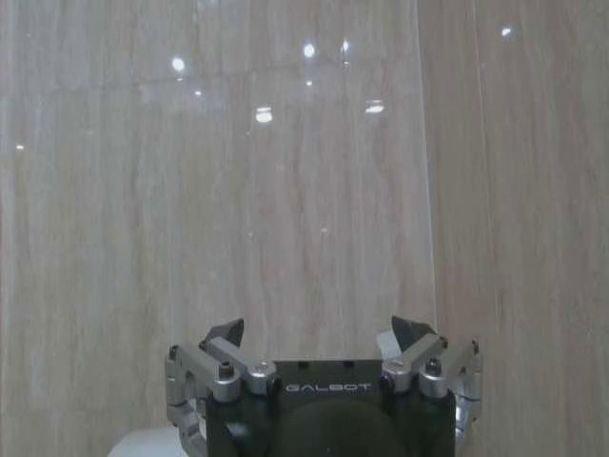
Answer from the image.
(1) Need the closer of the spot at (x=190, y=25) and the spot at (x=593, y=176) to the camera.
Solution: spot at (x=593, y=176)
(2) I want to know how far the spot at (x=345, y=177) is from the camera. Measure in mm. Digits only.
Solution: 727
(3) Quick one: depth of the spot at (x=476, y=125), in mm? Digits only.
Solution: 503
